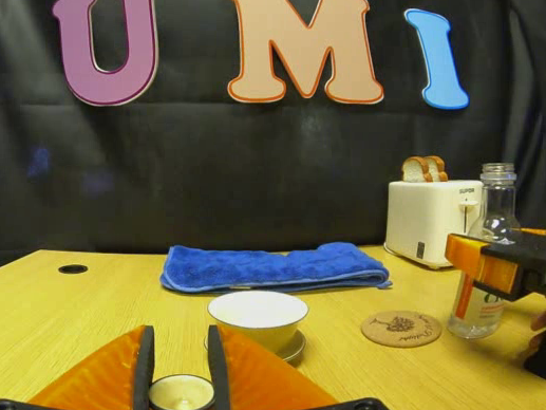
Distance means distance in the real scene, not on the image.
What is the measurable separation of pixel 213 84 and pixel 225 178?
0.209 meters

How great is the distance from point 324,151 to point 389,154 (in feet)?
0.490

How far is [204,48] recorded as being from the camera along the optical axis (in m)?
0.581

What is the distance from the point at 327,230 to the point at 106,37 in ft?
2.096

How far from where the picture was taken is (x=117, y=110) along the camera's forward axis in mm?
579

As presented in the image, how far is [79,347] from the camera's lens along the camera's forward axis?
10.22 inches

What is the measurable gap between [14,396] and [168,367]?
0.442 feet

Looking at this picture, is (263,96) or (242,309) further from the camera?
(263,96)

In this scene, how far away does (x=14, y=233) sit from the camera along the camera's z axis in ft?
1.857

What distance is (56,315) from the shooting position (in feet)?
1.056

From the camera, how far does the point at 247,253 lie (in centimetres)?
56.6

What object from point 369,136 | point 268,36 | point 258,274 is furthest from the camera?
point 369,136

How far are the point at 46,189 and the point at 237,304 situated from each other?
53.7cm

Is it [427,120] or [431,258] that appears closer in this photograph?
[431,258]

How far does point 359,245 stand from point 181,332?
1.639 ft

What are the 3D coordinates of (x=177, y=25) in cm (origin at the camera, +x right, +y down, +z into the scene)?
(-16.7, -40.1, 56.0)

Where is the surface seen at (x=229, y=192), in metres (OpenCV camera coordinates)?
(-0.084, -0.027, 0.657)

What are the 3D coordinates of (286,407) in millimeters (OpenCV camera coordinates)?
(9, 70, 88)

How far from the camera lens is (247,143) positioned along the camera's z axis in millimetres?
638

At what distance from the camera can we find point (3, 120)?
522mm

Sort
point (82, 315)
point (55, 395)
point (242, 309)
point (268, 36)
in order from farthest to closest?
1. point (268, 36)
2. point (82, 315)
3. point (242, 309)
4. point (55, 395)

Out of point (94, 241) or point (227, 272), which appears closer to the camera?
point (227, 272)

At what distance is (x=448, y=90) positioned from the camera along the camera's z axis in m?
0.700
